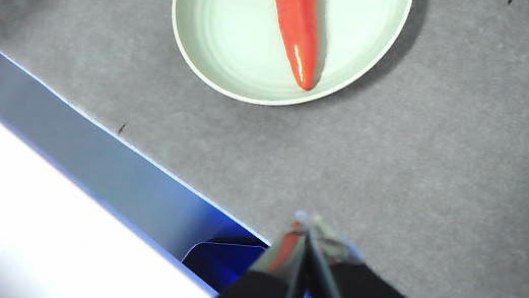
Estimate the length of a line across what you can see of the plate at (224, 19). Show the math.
True size ≈ 19.7 cm
Edges: (173, 1), (410, 1)
Size in pixels = 410 - 173 = 237 px
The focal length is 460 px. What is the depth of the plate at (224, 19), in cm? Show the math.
Depth = focal length · true size / size in pixels = 460 · 19.7 / 237 = 38.2 cm
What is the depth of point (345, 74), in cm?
34.9
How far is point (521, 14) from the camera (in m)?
0.347
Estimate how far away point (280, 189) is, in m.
0.345
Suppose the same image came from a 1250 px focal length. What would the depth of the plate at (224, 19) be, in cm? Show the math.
Depth = focal length · true size / size in pixels = 1250 · 19.7 / 237 = 103.9 cm
